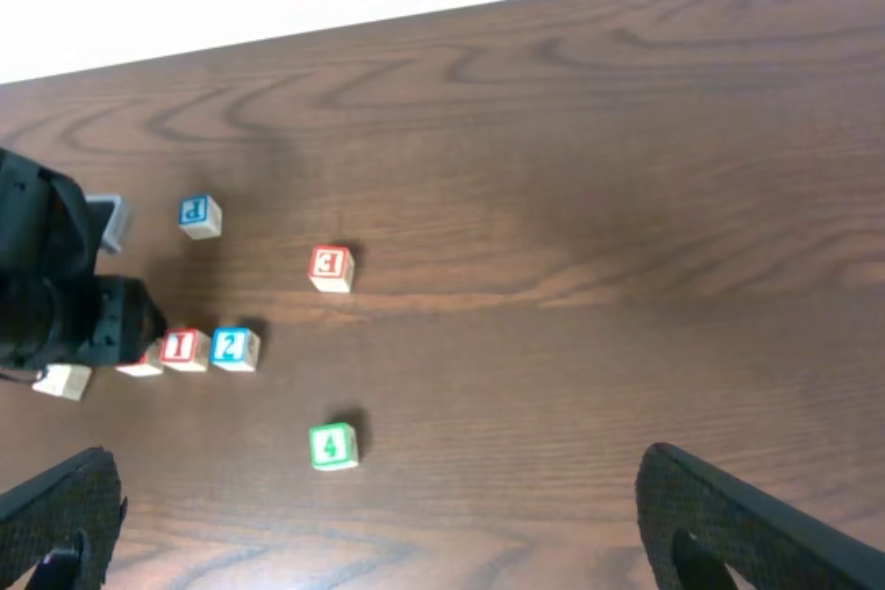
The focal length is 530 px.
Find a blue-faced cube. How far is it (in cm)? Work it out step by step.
Position in the image: (235, 341)
Edges: (212, 349), (258, 349)
Apparent span = 258 - 212 = 46 px
Actual span ≈ 3.8 cm
Distance = focal length · actual span / apparent span = 530 · 3.8 / 46 = 43.8 cm
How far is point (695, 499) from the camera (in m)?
0.077
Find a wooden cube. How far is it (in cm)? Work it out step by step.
Position in the image: (187, 343)
Edges: (163, 347), (209, 352)
Apparent span = √((209 - 163)² + (352 - 347)²) = 46 px
Actual span ≈ 3.8 cm
Distance = focal length · actual span / apparent span = 530 · 3.8 / 46 = 43.8 cm
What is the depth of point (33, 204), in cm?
30.0
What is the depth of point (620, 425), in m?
0.396
